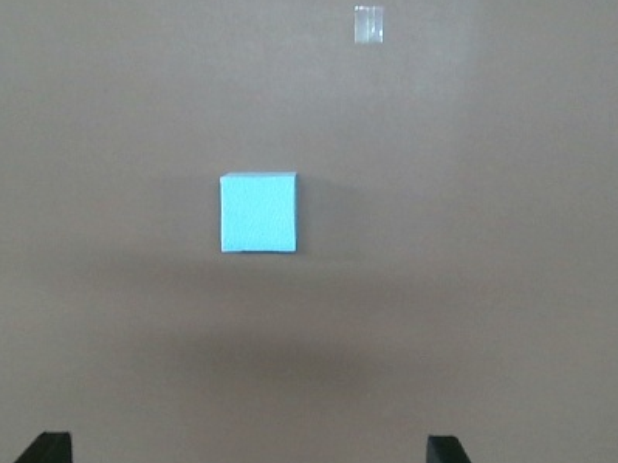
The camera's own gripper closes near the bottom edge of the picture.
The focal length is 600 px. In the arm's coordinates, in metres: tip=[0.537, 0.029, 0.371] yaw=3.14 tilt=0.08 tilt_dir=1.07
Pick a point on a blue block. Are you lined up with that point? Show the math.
Blue block: at (259, 222)
Spot straight below the gripper: (292, 234)
Offset right in the image ≈ -0.027 m
Offset up in the image ≈ 0.010 m
Image right, in the arm's axes = (cos(yaw), sin(yaw)) = (cos(3.14), sin(3.14)) = (-1.000, 0.002)
Image up, in the arm's axes = (-sin(yaw), cos(yaw)) = (-0.002, -1.000)
Move = offset right × image right + offset up × image up = -0.027 × (-1.000, 0.002) + 0.010 × (-0.002, -1.000) = (0.027, -0.010) m
New position = tip + move = (0.537, 0.029) + (0.027, -0.010) = (0.564, 0.019) m
Length of the move = √(0.027² + (-0.010)²) = 0.029 m
Lined up (within 0.02 m)? 0.029 ≥ 0.02, so no
